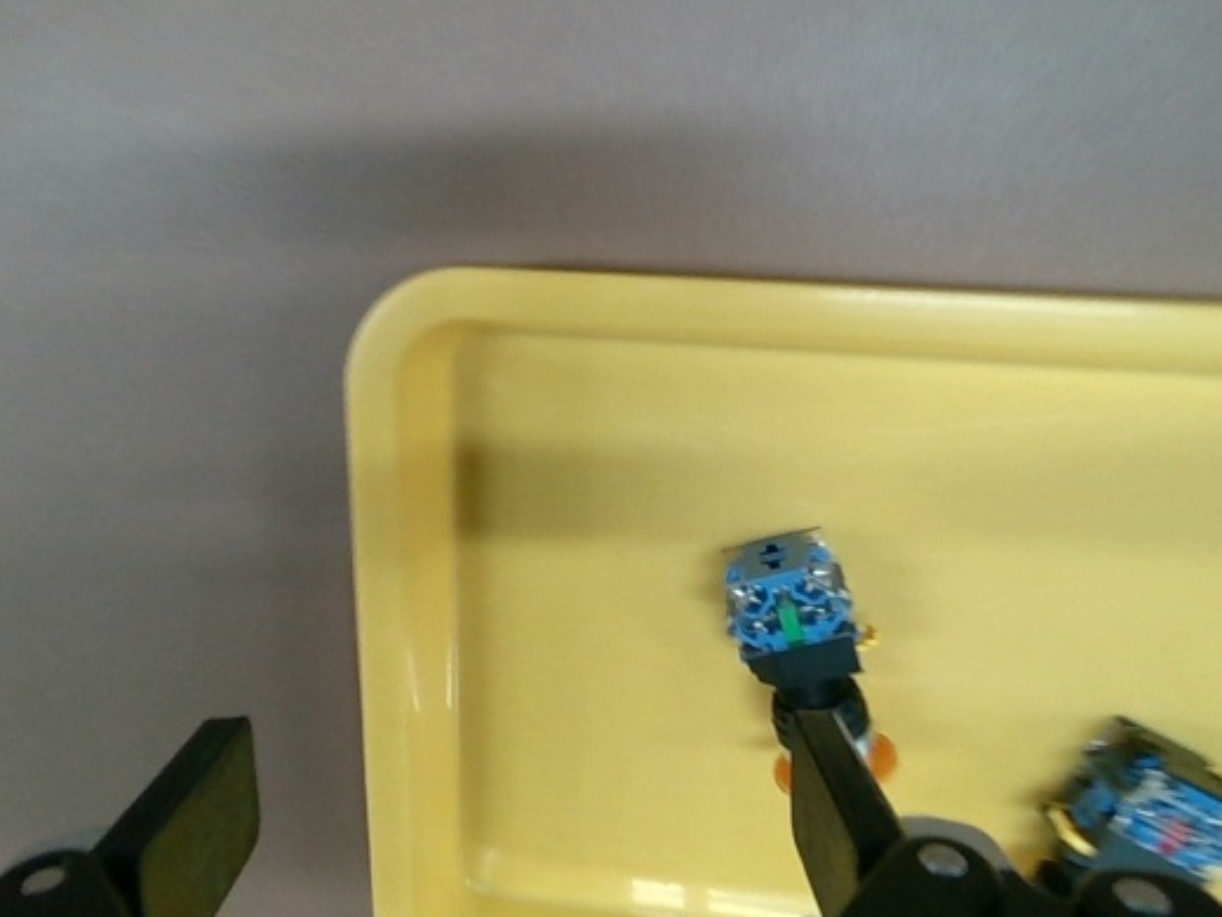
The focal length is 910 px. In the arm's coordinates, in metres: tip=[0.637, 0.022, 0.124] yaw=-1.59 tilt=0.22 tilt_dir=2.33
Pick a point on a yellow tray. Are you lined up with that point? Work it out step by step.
Yellow tray: at (1065, 494)
Where the gripper would land: (608, 482)
Gap right in the picture ≈ 0.135 m
Gap up in the picture ≈ 0.002 m
Picture right, in the arm's axes = (cos(yaw), sin(yaw)) = (cos(-1.59), sin(-1.59)) = (-0.019, -1.000)
Picture up, in the arm's axes = (-sin(yaw), cos(yaw)) = (1.000, -0.019)
Move = gap right · picture right + gap up · picture up = 0.135 · (-0.019, -1.000) + 0.002 · (1.000, -0.019) = (-0.001, -0.135) m
Goal = tip + move = (0.637, 0.022) + (-0.001, -0.135) = (0.636, -0.113) m
Distance to move = √((-0.001)² + (-0.135)²) = 0.135 m
Lined up (within 0.02 m)? 0.135 ≥ 0.02, so no
